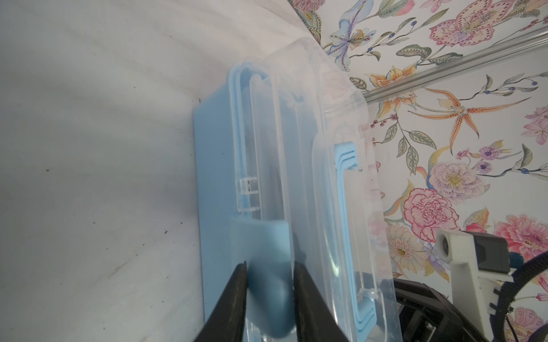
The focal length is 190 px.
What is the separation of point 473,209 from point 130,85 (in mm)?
802

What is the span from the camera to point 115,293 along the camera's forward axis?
0.13 m

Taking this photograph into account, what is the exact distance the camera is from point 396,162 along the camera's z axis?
2.212 feet

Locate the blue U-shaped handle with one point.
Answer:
(345,223)

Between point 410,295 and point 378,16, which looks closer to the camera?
point 410,295

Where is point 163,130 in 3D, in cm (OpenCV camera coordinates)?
(-9.2, -2.9, 16.5)

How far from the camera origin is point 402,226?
63.5 centimetres

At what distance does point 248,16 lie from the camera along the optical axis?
27.9 centimetres

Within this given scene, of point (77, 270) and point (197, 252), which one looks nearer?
point (77, 270)

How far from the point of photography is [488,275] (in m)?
0.18

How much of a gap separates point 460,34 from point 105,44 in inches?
30.17

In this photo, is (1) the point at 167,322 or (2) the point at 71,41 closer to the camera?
(2) the point at 71,41

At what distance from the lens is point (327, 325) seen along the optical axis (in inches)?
2.33

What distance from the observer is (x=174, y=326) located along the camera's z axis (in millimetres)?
153

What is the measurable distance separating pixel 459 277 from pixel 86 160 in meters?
0.34

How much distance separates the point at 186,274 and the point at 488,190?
2.499 feet

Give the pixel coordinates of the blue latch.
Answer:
[260,236]

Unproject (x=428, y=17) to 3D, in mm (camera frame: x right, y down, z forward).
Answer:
(381, -338, 464)

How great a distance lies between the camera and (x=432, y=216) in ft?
1.94
